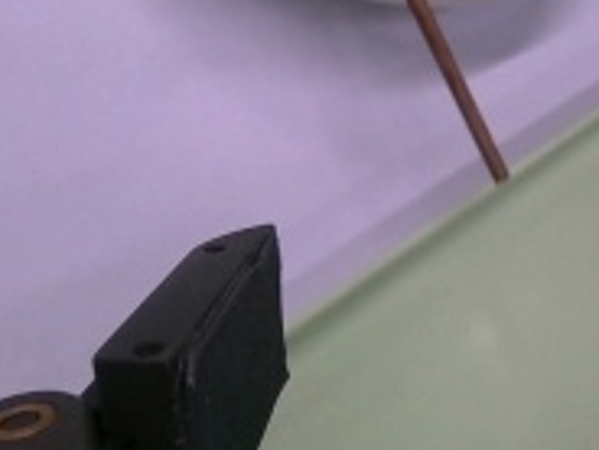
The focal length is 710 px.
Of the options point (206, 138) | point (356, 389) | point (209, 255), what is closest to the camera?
point (209, 255)

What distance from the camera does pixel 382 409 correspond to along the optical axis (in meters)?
0.18

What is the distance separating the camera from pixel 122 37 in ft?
0.70

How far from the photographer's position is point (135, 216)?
19.3 centimetres

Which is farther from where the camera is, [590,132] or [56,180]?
[590,132]

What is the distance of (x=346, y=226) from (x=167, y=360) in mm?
136

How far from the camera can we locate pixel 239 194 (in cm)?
20.1

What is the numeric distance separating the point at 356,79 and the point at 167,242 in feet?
0.26

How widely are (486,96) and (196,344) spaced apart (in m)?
0.18

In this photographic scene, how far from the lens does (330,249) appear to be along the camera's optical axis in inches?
7.86

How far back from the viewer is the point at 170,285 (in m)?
0.09

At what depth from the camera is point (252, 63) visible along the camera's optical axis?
22.0 cm

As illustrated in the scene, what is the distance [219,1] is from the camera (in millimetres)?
226

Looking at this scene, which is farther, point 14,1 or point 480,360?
point 14,1

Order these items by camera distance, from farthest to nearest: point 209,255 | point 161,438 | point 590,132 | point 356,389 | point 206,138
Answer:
1. point 590,132
2. point 206,138
3. point 356,389
4. point 209,255
5. point 161,438

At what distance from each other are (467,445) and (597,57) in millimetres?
158

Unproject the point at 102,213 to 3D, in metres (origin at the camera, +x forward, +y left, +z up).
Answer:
(0.191, 0.048, 0.003)

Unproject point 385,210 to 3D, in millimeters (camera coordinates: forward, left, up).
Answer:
(208, -26, 4)

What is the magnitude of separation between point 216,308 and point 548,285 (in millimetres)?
149

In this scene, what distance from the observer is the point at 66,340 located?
17.7 centimetres

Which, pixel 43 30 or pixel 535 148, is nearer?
pixel 43 30

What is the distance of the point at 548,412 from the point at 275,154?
0.11 metres

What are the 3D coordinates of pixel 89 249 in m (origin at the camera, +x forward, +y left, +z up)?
(0.187, 0.050, -0.006)
